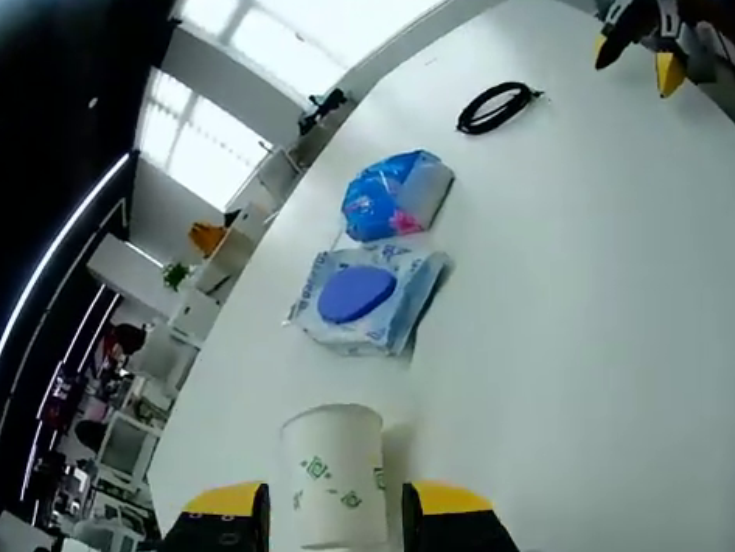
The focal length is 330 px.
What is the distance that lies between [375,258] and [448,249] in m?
0.10

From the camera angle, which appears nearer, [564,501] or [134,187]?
[564,501]

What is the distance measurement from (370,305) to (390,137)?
0.56m

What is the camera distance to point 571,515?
4.19 inches

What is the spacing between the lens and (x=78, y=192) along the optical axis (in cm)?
314.9

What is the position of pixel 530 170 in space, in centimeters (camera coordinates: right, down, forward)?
(16.8, -11.5, 29.8)

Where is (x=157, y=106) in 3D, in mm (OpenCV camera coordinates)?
(-2620, -2366, 3233)

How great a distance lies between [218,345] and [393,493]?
721 mm

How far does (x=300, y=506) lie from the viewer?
158mm

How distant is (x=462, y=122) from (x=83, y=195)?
5.12 m

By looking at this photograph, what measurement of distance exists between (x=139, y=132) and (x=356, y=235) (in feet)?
16.48

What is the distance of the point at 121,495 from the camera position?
2145mm

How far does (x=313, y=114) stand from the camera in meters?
2.77

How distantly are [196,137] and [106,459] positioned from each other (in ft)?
12.64

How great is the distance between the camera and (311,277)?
448mm

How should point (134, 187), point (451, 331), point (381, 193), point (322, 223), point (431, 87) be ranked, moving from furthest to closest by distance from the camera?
point (134, 187), point (431, 87), point (322, 223), point (381, 193), point (451, 331)

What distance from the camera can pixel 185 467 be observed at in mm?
494

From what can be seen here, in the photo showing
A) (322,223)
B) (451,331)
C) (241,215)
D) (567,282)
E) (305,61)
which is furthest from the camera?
(241,215)

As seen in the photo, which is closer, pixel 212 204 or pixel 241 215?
pixel 241 215

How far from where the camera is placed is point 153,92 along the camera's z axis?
3.05m

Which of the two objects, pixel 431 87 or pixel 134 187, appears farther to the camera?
pixel 134 187

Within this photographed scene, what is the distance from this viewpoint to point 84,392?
293.6 centimetres

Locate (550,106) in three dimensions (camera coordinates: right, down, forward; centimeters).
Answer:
(23.8, -23.1, 33.8)
